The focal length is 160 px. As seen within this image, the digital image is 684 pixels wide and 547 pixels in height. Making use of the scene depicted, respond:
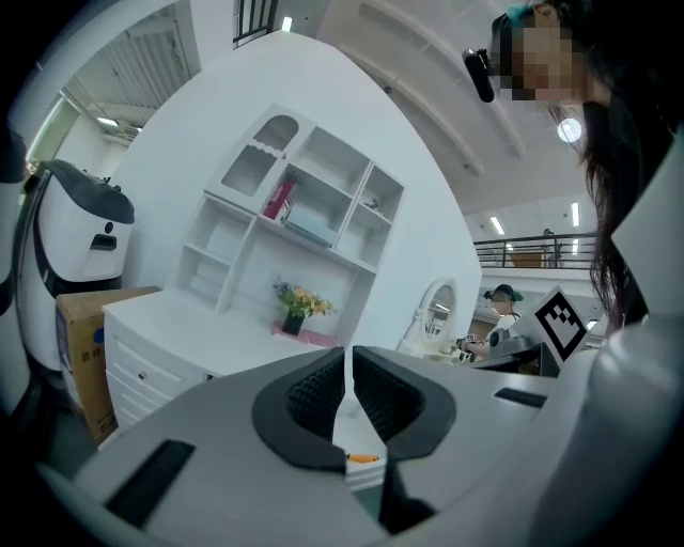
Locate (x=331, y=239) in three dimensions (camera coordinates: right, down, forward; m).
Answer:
(-0.060, -0.151, 0.744)

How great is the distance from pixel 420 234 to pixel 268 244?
1262 mm

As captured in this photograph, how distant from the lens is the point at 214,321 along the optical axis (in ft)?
1.855

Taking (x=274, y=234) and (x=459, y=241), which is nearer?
(x=274, y=234)

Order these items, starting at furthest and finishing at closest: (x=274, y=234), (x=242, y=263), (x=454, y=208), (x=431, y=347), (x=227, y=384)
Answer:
(x=454, y=208) > (x=431, y=347) > (x=274, y=234) > (x=242, y=263) > (x=227, y=384)

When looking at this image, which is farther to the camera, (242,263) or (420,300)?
(420,300)

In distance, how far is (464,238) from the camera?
5.711 feet

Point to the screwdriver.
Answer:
(360, 456)

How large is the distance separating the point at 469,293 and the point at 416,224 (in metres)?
1.337

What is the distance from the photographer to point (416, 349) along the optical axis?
1288 millimetres

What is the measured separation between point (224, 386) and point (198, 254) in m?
1.011

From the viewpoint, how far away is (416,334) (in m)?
1.368

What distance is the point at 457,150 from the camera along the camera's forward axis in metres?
3.682

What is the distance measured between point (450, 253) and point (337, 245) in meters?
1.438

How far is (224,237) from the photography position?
80.8 cm

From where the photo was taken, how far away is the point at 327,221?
40.77 inches

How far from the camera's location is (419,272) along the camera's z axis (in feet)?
4.581

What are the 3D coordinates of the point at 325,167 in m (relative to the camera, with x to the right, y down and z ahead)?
(-0.136, -0.743, 1.020)
